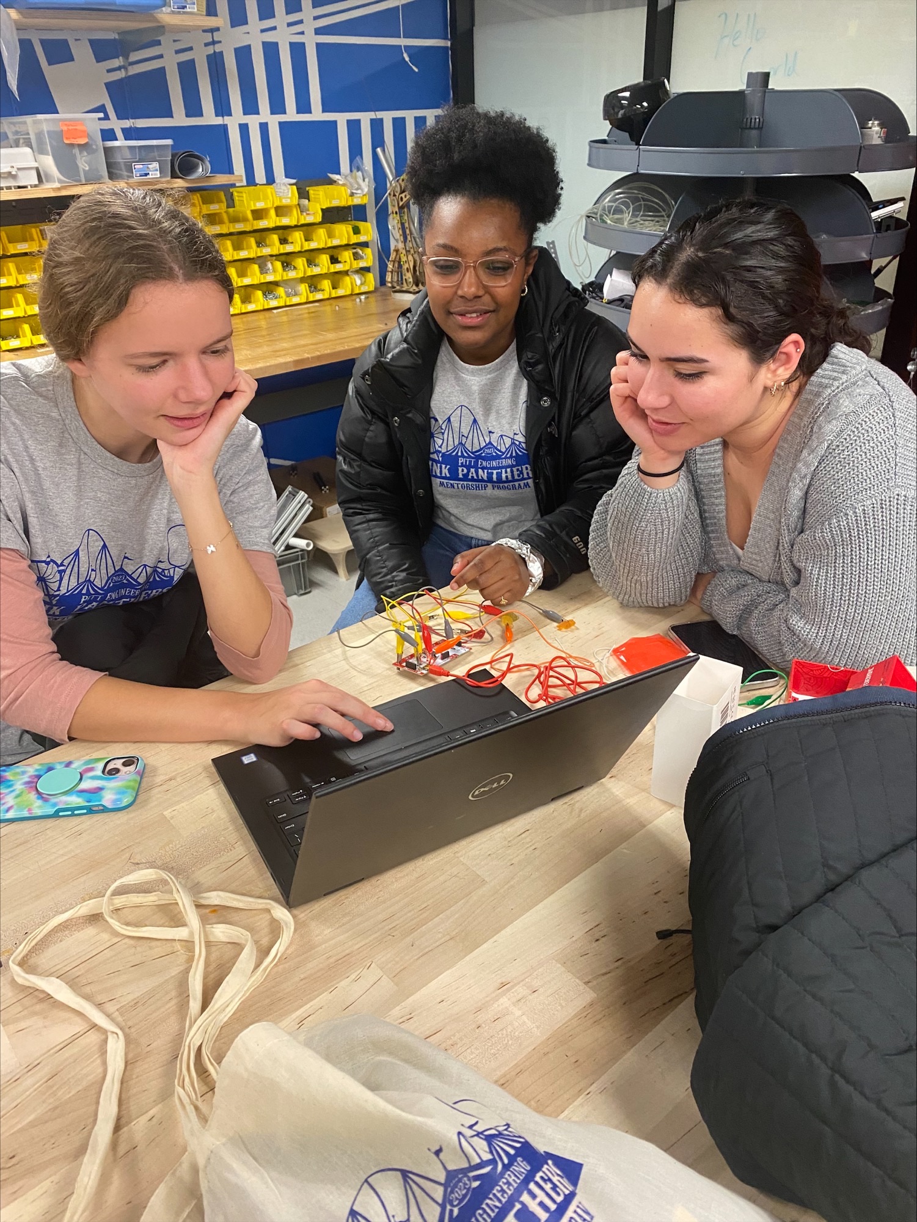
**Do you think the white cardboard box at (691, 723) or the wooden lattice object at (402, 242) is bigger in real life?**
wooden lattice object

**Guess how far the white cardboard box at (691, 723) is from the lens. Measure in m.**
1.0

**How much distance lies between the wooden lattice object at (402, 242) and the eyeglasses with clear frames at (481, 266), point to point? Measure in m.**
1.5

